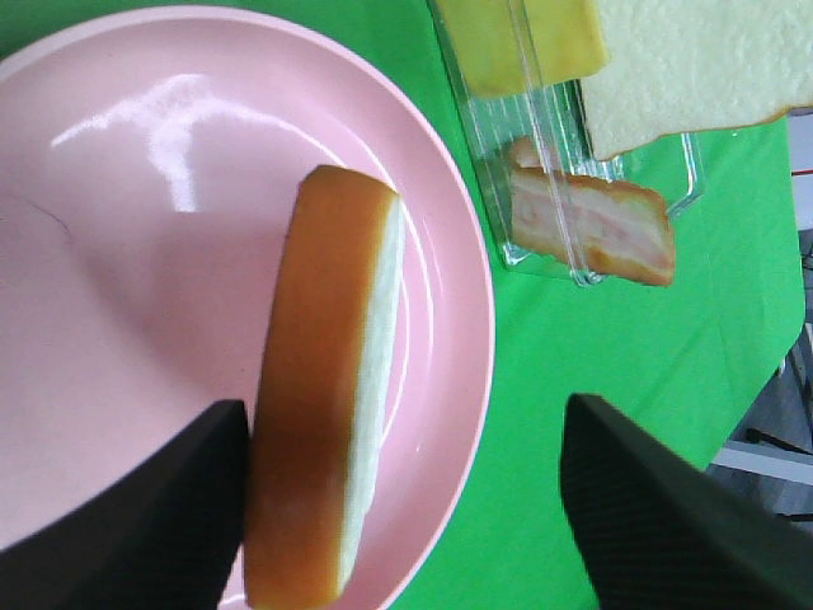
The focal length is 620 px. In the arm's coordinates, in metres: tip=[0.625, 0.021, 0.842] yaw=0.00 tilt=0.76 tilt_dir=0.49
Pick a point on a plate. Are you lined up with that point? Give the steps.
Plate: at (165, 130)
Spot straight below the gripper: (180, 363)
Gap right in the image ≈ -0.006 m
Gap up in the image ≈ 0.073 m
Image right, in the arm's axes = (cos(yaw), sin(yaw)) = (cos(0.00), sin(0.00)) = (1.000, 0.000)
Image up, in the arm's axes = (-sin(yaw), cos(yaw)) = (0.000, 1.000)
Move = gap right × image right + gap up × image up = -0.006 × (1.000, 0.000) + 0.073 × (0.000, 1.000) = (-0.006, 0.073) m
Target = tip + move = (0.625, 0.021) + (-0.006, 0.073) = (0.619, 0.094) m
Distance to move = √((-0.006)² + 0.073²) = 0.073 m
Lined up (within 0.02 m)? 0.073 ≥ 0.02, so no
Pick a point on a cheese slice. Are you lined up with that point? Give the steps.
Cheese slice: at (565, 31)
Spot straight below the gripper: (180, 363)
Gap right in the image ≈ 0.122 m
Gap up in the image ≈ 0.120 m
Image right, in the arm's axes = (cos(yaw), sin(yaw)) = (cos(0.00), sin(0.00)) = (1.000, 0.000)
Image up, in the arm's axes = (-sin(yaw), cos(yaw)) = (0.000, 1.000)
Move = gap right × image right + gap up × image up = 0.122 × (1.000, 0.000) + 0.120 × (0.000, 1.000) = (0.122, 0.120) m
Target = tip + move = (0.625, 0.021) + (0.122, 0.120) = (0.747, 0.141) m
Distance to move = √(0.122² + 0.120²) = 0.171 m
Lined up (within 0.02 m)? 0.171 ≥ 0.02, so no
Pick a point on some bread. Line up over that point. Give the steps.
Bread: at (332, 329)
Spot straight below the gripper: (180, 363)
Gap right in the image ≈ -0.022 m, ignoring height (the point only appears right of the landing spot because of the viewpoint)
Gap up in the image ≈ 0.023 m
Image right, in the arm's axes = (cos(yaw), sin(yaw)) = (cos(0.00), sin(0.00)) = (1.000, 0.000)
Image up, in the arm's axes = (-sin(yaw), cos(yaw)) = (0.000, 1.000)
Move = gap right × image right + gap up × image up = -0.022 × (1.000, 0.000) + 0.023 × (0.000, 1.000) = (-0.022, 0.023) m
Target = tip + move = (0.625, 0.021) + (-0.022, 0.023) = (0.603, 0.044) m
Distance to move = √((-0.022)² + 0.023²) = 0.032 m
Already lined up (within 0.02 m)? 0.032 ≥ 0.02, so no
